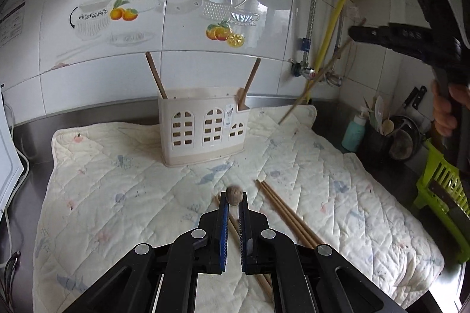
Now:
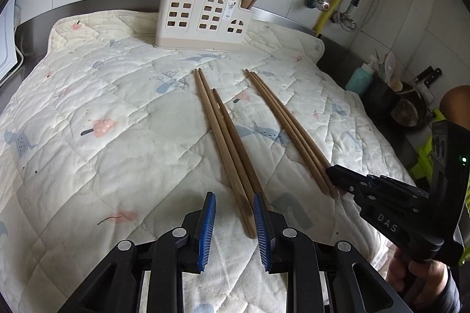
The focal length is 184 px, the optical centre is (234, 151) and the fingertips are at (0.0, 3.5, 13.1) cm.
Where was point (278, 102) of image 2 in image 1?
[291, 213]
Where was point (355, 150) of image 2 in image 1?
[358, 228]
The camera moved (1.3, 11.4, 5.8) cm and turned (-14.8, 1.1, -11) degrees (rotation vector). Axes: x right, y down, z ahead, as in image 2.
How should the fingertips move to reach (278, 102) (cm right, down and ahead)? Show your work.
Same point in image 1: (291, 213)
Lens distortion: too large to triangulate
Depth by eye ≈ 25.3 cm
Right of the camera ≈ 6.3 cm
Down from the camera ≈ -7.1 cm
Offset = (right, down, depth) - fingertips = (6.3, -7.1, 25.3) - (0.0, 3.5, 13.1) = (6.3, -10.6, 12.2) cm
Between the fingers? no
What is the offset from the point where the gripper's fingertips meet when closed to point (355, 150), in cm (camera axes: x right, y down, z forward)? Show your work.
Same point in image 1: (358, 228)
Lens distortion: too large to triangulate
Depth by eye ≈ 24.4 cm
Right of the camera ≈ 19.0 cm
Down from the camera ≈ -0.1 cm
Offset = (right, down, depth) - fingertips = (19.0, -0.1, 24.4) - (0.0, 3.5, 13.1) = (19.0, -3.6, 11.3) cm
Between the fingers? no
